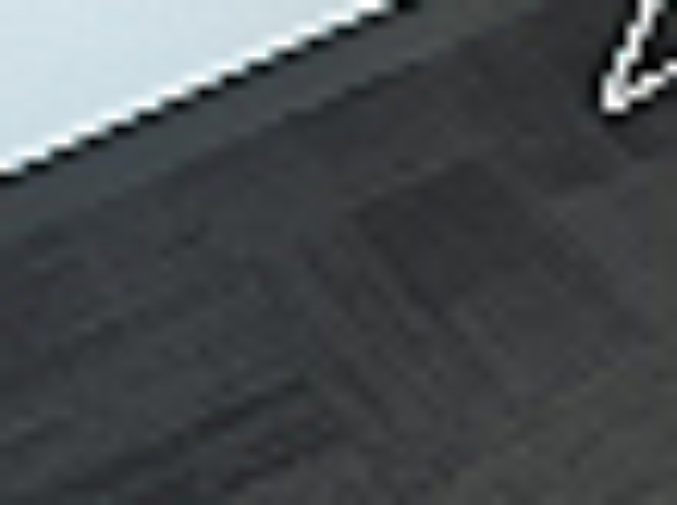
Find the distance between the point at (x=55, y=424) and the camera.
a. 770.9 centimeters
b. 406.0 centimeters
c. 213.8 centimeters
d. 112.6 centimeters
d.
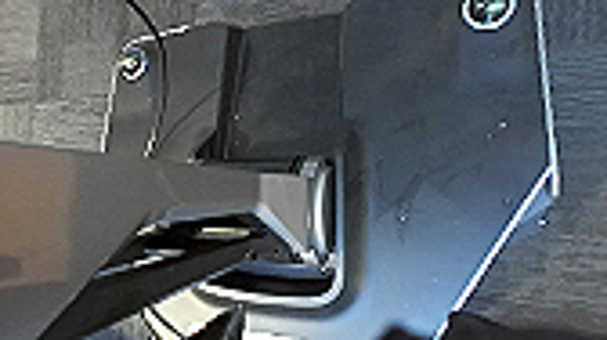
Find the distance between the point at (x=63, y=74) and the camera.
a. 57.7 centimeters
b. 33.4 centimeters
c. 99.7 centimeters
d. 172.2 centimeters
c.
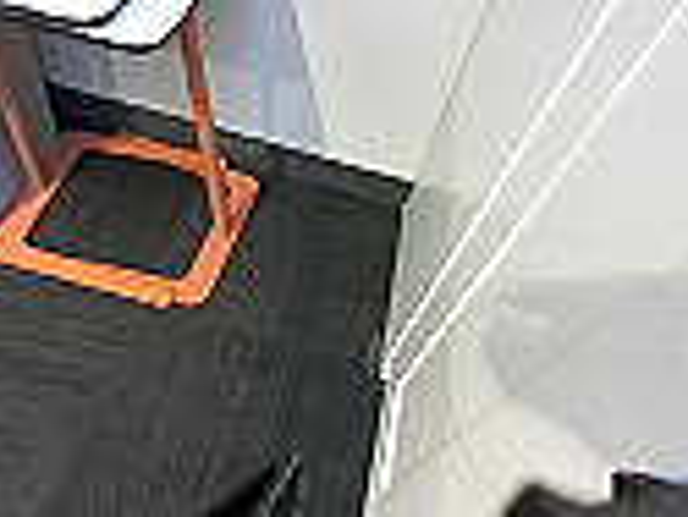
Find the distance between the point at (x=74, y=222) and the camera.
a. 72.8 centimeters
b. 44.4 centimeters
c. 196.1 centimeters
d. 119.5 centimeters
d.
